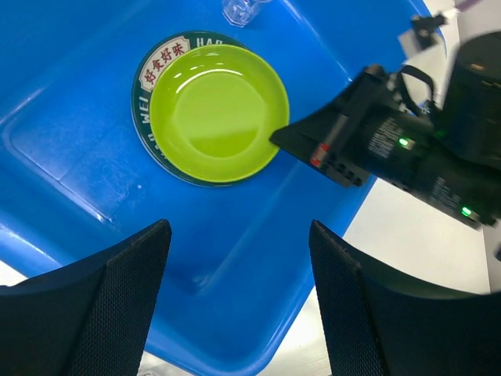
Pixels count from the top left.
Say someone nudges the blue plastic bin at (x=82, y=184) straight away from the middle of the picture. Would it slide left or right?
left
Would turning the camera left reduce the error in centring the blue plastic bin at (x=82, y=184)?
yes
